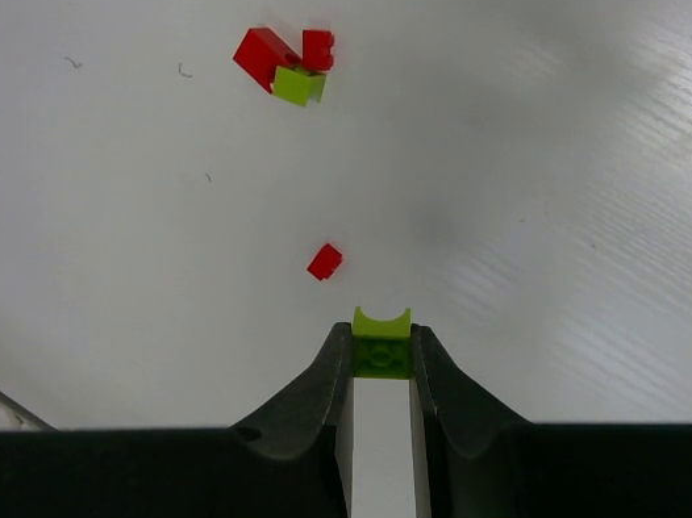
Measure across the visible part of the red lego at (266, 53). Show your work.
True size ≈ 2.0 cm
Opposite edges: (249, 73), (280, 39)
Size in pixels = √((280 − 249)² + (73 − 39)²) = 46 px
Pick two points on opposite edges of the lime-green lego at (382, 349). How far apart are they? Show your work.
True size ≈ 1.5 cm
Opposite edges: (382, 321), (382, 377)
Size in pixels = 377 − 321 = 56 px
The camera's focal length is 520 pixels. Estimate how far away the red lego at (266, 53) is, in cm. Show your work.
Distance = focal length × true size / size in pixels = 520 × 2.0 / 46 = 22.6 cm
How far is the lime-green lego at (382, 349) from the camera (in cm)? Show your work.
Distance = focal length × true size / size in pixels = 520 × 1.5 / 56 = 13.9 cm
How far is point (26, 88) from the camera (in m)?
0.282
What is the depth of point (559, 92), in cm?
19.8
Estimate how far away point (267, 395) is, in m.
0.312
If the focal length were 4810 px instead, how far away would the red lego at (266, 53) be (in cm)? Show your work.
Distance = focal length × true size / size in pixels = 4810 × 2.0 / 46 = 209.1 cm
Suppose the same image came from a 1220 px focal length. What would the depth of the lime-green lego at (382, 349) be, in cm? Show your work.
Distance = focal length × true size / size in pixels = 1220 × 1.5 / 56 = 32.7 cm
